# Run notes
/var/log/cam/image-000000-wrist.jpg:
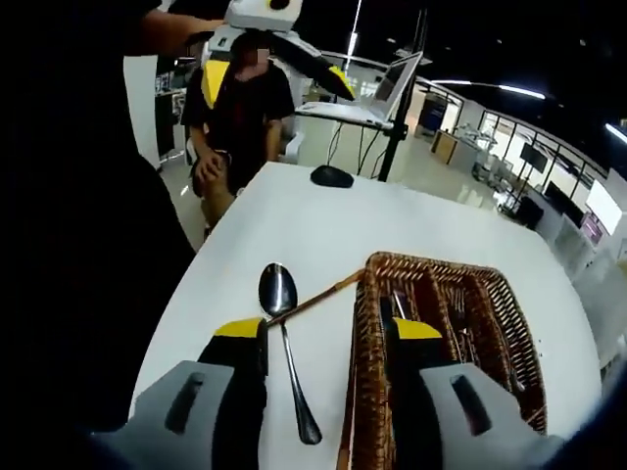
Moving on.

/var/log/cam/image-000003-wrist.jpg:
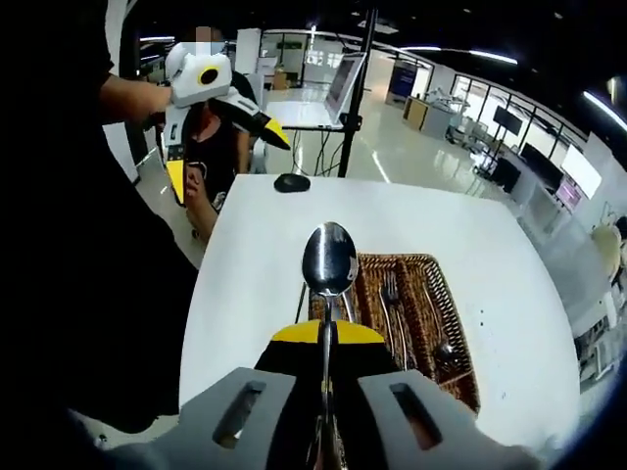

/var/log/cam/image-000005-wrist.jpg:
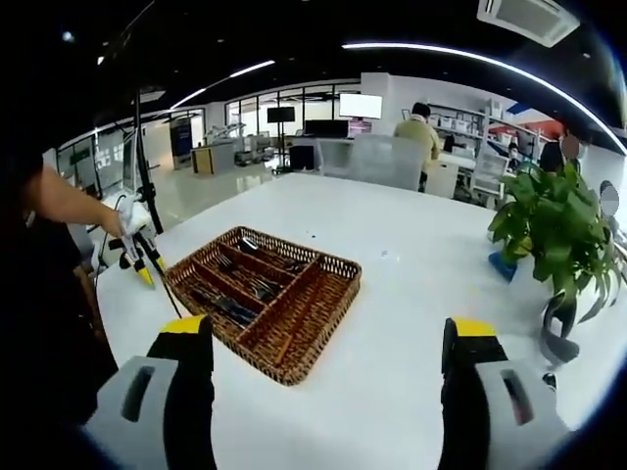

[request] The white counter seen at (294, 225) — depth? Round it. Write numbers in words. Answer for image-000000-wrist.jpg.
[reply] thirty-three centimetres
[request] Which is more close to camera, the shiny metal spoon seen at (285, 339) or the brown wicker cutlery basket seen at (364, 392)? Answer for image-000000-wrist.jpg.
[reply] the brown wicker cutlery basket
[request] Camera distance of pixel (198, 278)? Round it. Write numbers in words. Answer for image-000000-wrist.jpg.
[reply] twenty-two centimetres
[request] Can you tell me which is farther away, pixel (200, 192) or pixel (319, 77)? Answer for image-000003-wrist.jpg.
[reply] pixel (319, 77)
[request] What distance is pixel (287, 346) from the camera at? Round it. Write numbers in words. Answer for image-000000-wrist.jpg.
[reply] eighteen centimetres
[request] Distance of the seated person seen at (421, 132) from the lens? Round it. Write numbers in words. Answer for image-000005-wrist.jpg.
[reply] one hundred eighty-two centimetres
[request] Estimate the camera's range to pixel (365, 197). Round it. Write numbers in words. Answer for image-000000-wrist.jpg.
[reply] forty-five centimetres
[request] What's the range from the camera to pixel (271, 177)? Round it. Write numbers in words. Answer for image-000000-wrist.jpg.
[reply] forty-five centimetres
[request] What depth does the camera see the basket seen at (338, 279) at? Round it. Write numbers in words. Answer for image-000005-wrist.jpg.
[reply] forty-two centimetres
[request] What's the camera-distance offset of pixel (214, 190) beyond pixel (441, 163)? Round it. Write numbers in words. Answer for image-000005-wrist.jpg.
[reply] one hundred thirty centimetres
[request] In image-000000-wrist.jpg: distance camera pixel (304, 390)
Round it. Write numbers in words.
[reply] fourteen centimetres
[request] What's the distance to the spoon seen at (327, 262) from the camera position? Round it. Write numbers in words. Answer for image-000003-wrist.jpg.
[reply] fourteen centimetres
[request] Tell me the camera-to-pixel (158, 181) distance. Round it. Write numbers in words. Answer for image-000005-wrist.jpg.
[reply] four hundred thirty-nine centimetres
